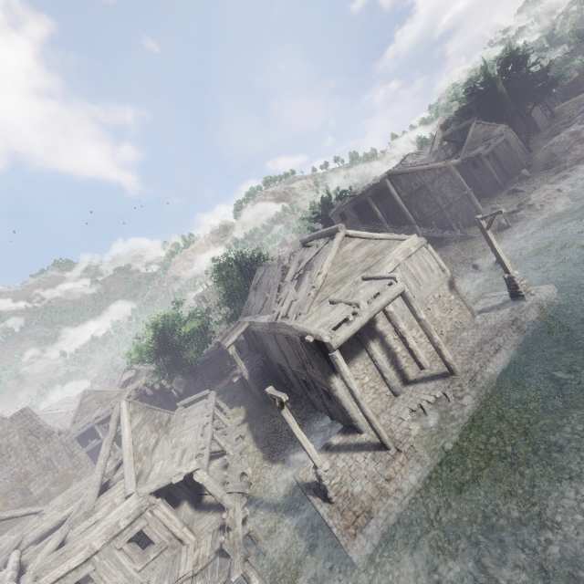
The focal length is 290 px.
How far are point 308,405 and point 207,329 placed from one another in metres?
17.4

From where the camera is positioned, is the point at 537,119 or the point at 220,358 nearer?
the point at 220,358

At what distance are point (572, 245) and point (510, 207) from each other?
437 inches

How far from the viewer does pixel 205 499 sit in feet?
47.2

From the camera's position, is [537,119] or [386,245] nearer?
[386,245]

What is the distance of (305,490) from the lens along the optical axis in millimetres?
12109

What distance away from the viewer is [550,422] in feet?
33.4

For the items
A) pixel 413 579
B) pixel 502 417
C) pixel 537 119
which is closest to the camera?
pixel 413 579

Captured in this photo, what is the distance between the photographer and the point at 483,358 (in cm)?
1315

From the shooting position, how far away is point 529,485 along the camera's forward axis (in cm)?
891

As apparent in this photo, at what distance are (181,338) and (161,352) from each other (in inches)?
93.9

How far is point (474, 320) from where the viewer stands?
1673 cm

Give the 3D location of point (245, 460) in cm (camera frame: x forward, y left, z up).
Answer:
(1838, 296, -1059)

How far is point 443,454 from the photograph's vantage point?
11.6 metres

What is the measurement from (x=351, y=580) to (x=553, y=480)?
7.06 meters

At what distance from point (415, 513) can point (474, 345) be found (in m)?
8.21

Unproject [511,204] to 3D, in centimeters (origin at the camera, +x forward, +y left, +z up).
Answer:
(2816, -2116, 840)

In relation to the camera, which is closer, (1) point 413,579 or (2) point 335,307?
(1) point 413,579

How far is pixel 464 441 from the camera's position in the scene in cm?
1152

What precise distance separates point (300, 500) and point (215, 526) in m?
3.90

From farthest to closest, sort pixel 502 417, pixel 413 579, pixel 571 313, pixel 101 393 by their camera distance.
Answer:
pixel 101 393 → pixel 571 313 → pixel 502 417 → pixel 413 579

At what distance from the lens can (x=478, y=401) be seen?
12609mm

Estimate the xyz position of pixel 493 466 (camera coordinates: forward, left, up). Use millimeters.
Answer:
(10062, -6934, -6022)
